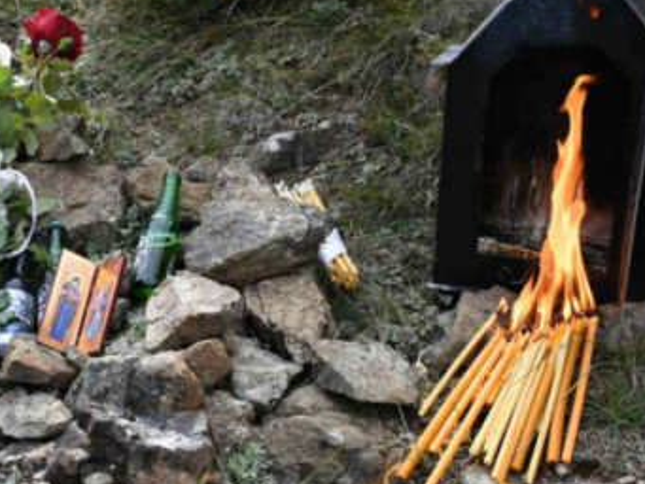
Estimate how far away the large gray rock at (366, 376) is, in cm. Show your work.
Opposite edges: (313, 368), (419, 376)
Actual size: about 26.8 cm
Size in the image = sqrt((419 - 313)^2 + (376 - 368)^2) = 106 px
Focal length: about 1150 px
Distance = focal length * actual size / size in the image = 1150 * 26.8 / 106 = 290.8 cm
